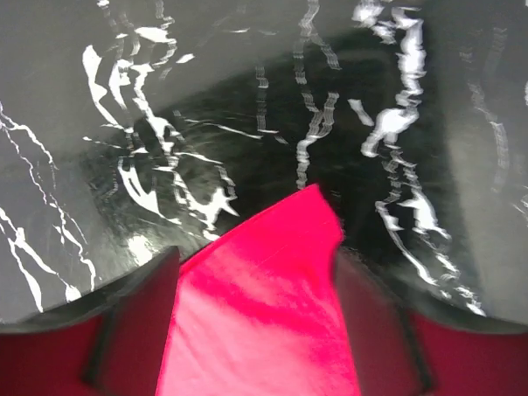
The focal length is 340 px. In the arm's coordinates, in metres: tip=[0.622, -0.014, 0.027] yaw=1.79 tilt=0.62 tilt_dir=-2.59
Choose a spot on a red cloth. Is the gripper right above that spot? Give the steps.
Red cloth: at (259, 346)
Spot straight below the gripper: (260, 247)
Offset right in the picture: about -0.002 m
Offset up in the picture: about -0.058 m
Picture right, in the arm's axes = (cos(yaw), sin(yaw)) = (cos(1.79), sin(1.79)) = (-0.217, 0.976)
Picture up, in the arm's axes = (-sin(yaw), cos(yaw)) = (-0.976, -0.217)
Move = offset right * picture right + offset up * picture up = -0.002 * (-0.217, 0.976) + (-0.058) * (-0.976, -0.217) = (0.057, 0.011) m
Target = tip + move = (0.622, -0.014) + (0.057, 0.011) = (0.679, -0.003) m
Length of the move = sqrt(0.057^2 + 0.011^2) = 0.058 m
Lined up (within 0.02 m)? 0.058 >= 0.02, so no
